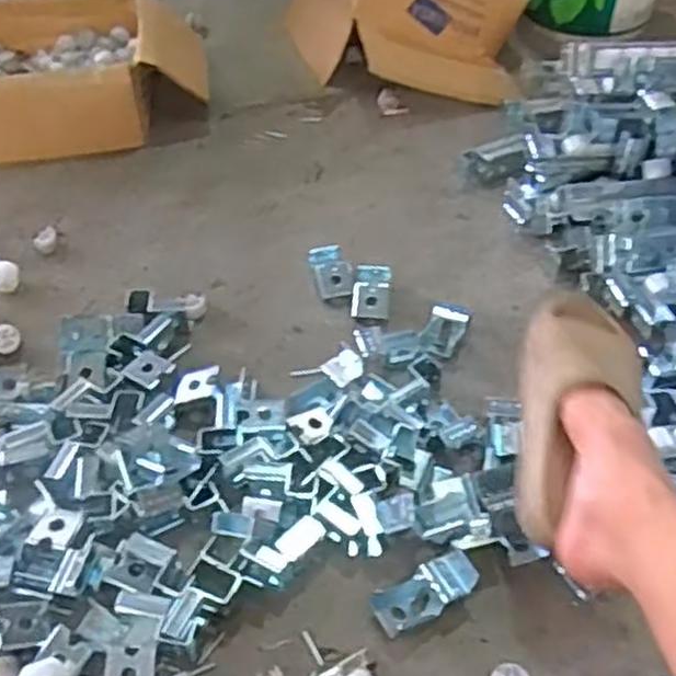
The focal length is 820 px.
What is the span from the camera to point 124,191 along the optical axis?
1301 mm

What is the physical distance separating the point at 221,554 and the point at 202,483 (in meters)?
0.08

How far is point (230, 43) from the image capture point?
1.66 m

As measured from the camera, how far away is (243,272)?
114.8 cm

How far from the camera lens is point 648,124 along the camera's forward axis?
43.68 inches

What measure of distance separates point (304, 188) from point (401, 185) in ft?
0.51

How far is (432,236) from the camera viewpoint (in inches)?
47.48

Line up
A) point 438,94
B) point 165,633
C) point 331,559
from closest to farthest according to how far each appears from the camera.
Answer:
point 165,633
point 331,559
point 438,94

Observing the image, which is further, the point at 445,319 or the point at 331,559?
the point at 445,319

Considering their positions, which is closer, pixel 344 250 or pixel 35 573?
pixel 35 573

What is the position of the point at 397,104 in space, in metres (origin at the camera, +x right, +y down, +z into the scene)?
(0.104, -0.410, 1.435)

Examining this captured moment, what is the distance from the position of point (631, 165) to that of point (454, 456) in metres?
0.53

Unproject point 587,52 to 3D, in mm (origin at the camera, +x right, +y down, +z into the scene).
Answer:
(341, -390, 1112)

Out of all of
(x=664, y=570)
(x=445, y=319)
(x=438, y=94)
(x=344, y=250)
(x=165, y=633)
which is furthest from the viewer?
(x=438, y=94)

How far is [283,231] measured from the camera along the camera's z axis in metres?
1.21

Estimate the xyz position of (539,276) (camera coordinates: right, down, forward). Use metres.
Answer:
(0.280, -0.085, 1.132)

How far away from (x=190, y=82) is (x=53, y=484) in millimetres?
750

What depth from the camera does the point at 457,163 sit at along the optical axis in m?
1.28

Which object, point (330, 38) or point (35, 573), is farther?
point (330, 38)

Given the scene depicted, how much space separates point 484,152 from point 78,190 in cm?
64.4

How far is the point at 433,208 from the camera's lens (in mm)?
1251

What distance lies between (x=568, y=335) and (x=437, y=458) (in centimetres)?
22.1

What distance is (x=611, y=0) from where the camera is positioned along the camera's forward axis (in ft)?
5.08
